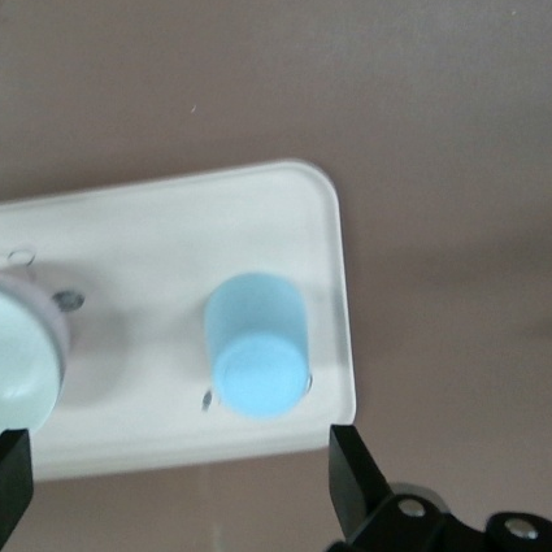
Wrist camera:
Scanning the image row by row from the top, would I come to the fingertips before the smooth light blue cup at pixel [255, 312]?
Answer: no
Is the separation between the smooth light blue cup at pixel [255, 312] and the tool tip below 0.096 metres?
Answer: no
